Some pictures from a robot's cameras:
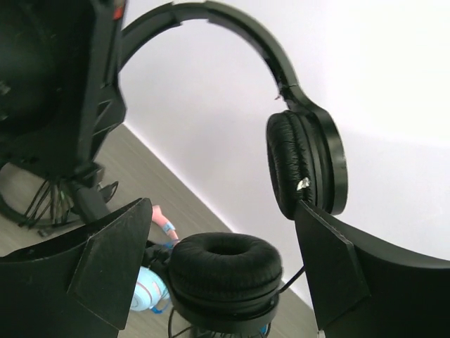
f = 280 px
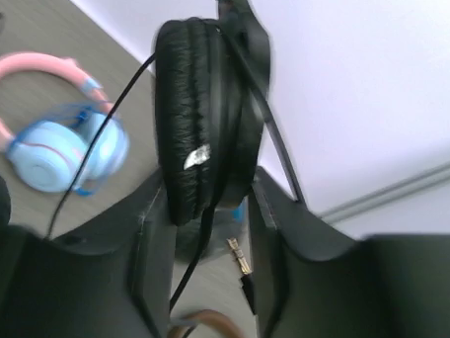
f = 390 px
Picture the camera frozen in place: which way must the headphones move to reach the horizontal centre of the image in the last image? Right.
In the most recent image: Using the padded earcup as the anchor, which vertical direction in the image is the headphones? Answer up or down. Down.
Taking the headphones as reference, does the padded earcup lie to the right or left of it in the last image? Right.
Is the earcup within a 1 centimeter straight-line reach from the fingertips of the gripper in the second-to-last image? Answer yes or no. No.
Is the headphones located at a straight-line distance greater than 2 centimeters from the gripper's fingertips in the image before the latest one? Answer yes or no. Yes.
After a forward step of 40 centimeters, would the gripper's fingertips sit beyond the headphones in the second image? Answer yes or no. Yes.
